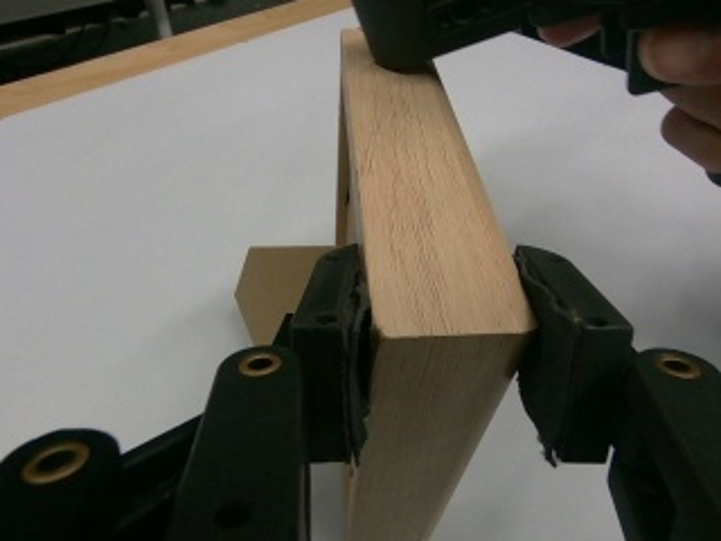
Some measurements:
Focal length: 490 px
Prompt: If I'm looking through this camera, how far away is the spot at (174, 364) in centimeters? Tell me briefly.
Response: Around 21.1 cm.

Prompt: What's the additional depth of the spot at (523, 64) compared with the spot at (307, 339) in centimeters? Tell me briefly.
Response: About 36.1 cm.

Prompt: Is the spot at (530, 479) more remote from the camera than the pale wooden block near (413, 204)?
Response: Yes.

Prompt: What's the camera's distance to the spot at (79, 334) in centimeters? Answer in a sentence.
Response: The camera is 22.1 cm from the spot at (79, 334).

Prompt: Distance of the spot at (248, 138) from the lens in centimeters? Tell me briefly.
Response: Approximately 33.3 cm.

